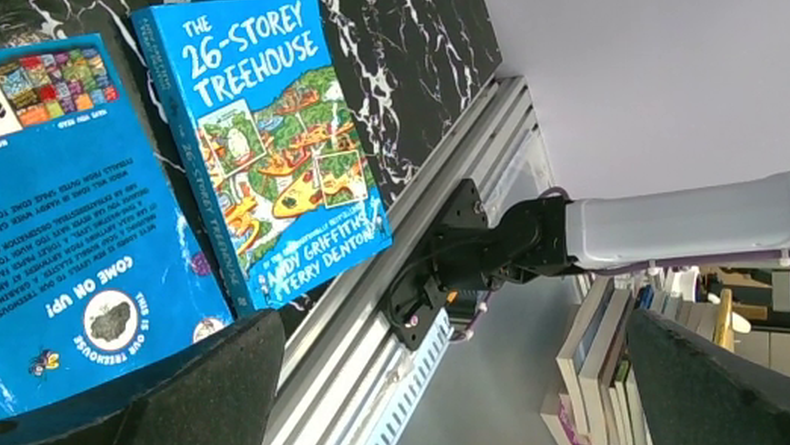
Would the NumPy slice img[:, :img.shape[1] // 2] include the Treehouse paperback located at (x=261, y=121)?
Yes

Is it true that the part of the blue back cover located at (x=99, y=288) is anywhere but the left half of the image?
No

